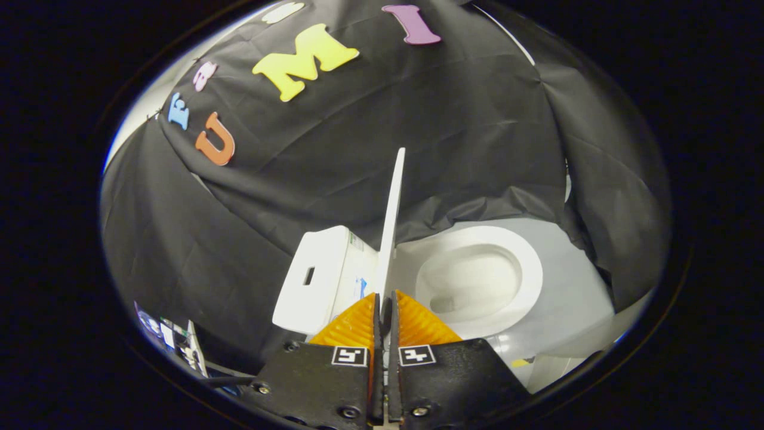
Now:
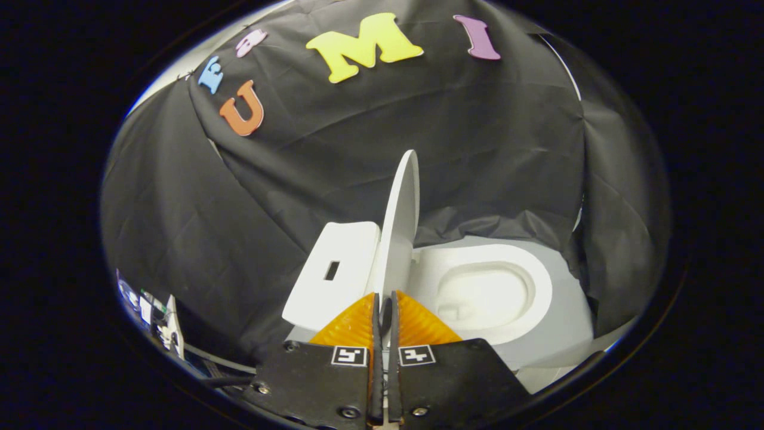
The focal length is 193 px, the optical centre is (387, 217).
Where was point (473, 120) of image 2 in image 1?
[429, 107]
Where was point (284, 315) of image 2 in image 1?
[274, 321]
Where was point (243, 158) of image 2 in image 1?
[227, 186]
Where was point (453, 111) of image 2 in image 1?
[405, 102]
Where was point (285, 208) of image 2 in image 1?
[276, 225]
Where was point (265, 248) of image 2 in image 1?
[267, 266]
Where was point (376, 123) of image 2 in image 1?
[335, 130]
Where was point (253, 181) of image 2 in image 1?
[241, 206]
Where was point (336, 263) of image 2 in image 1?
[312, 268]
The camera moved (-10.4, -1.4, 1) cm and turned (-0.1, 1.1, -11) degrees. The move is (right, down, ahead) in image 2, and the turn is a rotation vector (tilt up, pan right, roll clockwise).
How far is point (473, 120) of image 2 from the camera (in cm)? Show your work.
Match in image 1: (429, 107)
Lens distortion: too large to triangulate
Estimated depth ≈ 64.6 cm
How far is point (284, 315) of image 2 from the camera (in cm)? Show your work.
Match in image 1: (274, 321)
Lens distortion: too large to triangulate
Estimated depth ≈ 35.0 cm
